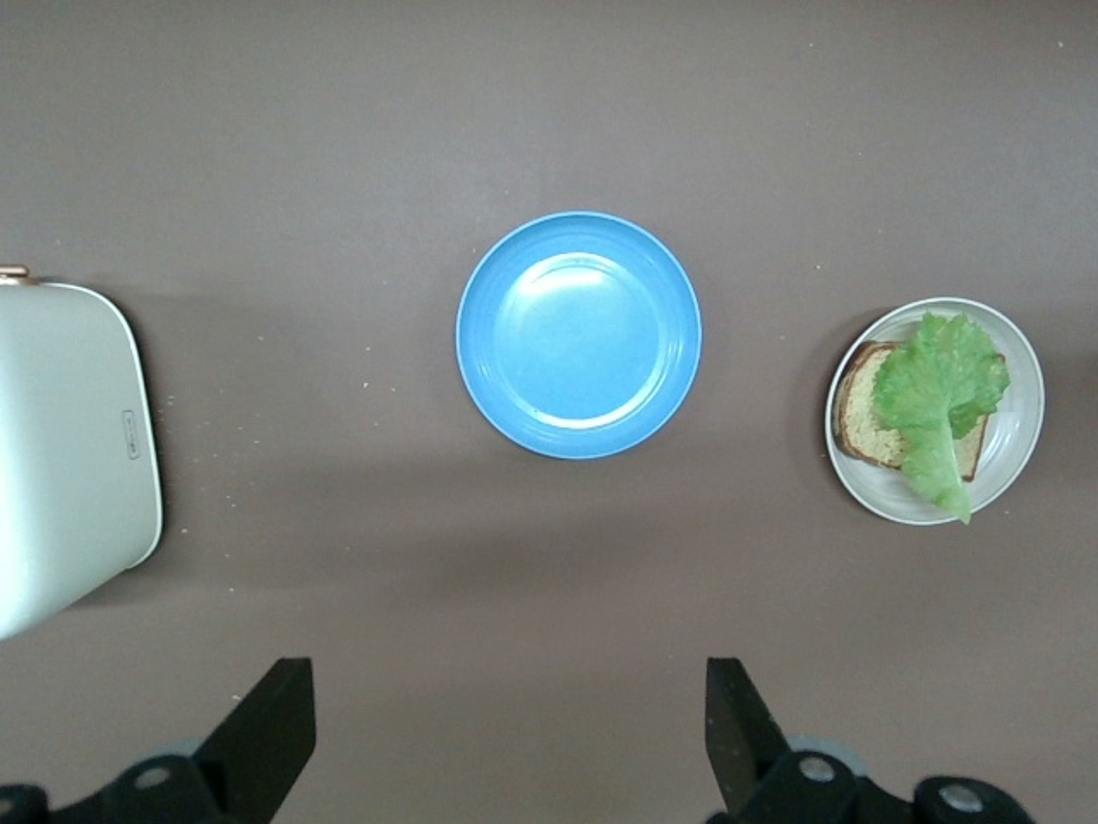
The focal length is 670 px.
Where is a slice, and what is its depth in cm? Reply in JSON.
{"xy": [862, 421], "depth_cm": 56.7}
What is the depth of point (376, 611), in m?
0.585
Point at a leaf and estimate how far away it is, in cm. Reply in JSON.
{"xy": [942, 400], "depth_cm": 54.4}
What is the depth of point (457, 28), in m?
0.518
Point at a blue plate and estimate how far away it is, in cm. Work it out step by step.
Pixel: (579, 335)
Endpoints: (455, 335), (702, 335)
Span in pixels = 702 − 455 = 247 px
True span ≈ 20.1 cm
Depth = focal length × true span / span in pixels = 670 × 20.1 / 247 = 54.5 cm
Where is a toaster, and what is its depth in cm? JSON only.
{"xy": [69, 447], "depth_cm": 43.4}
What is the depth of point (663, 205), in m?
0.552
